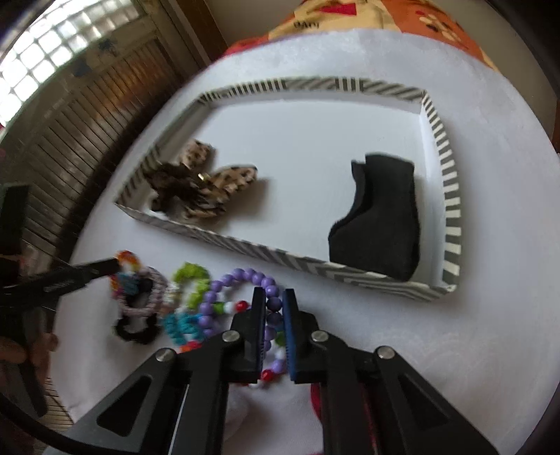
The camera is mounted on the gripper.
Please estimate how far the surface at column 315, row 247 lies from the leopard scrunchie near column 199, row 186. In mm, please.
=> 122 millimetres.
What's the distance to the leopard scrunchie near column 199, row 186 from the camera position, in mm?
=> 191 millimetres.
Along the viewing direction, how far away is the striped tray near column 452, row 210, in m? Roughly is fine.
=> 0.10 metres.
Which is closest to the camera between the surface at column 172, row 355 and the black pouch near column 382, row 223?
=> The surface at column 172, row 355.
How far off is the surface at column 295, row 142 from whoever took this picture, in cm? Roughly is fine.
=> 20 centimetres.
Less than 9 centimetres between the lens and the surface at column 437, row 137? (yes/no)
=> No.
